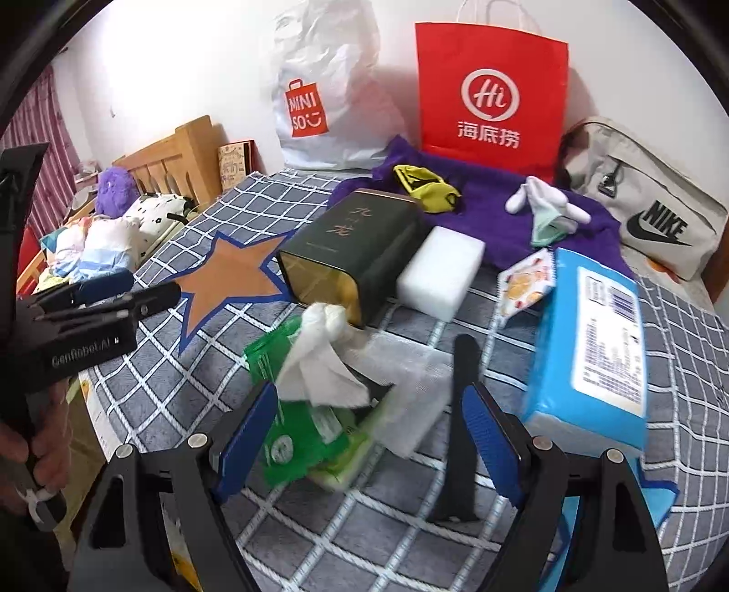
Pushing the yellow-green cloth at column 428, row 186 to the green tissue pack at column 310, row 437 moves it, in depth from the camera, closer
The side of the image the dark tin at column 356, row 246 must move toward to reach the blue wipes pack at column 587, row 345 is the right.
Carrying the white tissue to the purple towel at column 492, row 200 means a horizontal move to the right in the frame.
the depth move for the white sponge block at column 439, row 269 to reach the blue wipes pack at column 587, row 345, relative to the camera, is closer
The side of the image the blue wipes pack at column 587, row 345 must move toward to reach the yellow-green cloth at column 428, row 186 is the left.
